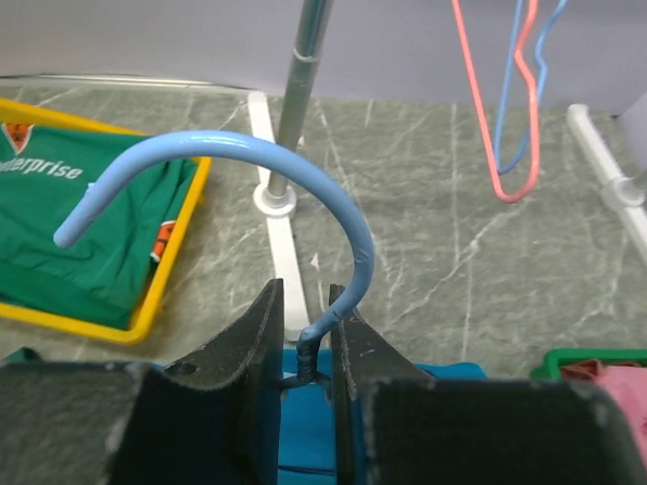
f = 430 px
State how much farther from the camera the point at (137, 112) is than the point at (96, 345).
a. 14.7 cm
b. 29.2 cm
a.
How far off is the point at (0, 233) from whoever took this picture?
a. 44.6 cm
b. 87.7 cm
a.
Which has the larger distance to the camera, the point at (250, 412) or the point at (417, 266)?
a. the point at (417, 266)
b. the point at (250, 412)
a.
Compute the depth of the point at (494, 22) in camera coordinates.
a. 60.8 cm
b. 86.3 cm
a.
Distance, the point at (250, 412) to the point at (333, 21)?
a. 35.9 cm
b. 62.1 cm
b.
